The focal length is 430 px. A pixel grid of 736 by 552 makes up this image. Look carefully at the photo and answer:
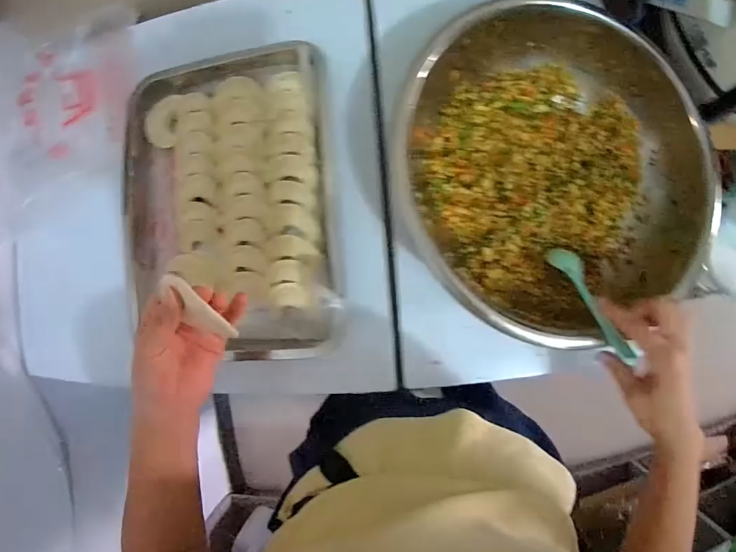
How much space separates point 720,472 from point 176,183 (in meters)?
1.808

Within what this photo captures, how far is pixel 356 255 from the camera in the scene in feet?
1.604

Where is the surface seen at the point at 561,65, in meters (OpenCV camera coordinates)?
(0.235, -0.251, 0.436)

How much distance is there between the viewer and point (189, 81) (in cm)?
45.3

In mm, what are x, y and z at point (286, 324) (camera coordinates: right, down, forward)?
(-91, 55, 474)

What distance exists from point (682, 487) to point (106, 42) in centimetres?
87.6

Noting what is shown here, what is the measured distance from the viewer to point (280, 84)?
456 mm

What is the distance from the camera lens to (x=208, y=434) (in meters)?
1.241

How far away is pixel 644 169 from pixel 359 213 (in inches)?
13.82

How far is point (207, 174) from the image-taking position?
1.554ft

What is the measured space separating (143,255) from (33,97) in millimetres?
315

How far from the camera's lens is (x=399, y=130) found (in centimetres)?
36.1

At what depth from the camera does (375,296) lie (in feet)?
1.587

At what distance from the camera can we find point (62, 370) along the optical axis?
55.0cm

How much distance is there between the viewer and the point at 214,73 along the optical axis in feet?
1.480

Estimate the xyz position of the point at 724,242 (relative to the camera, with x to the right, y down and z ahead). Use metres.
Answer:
(1.148, -0.082, 1.024)
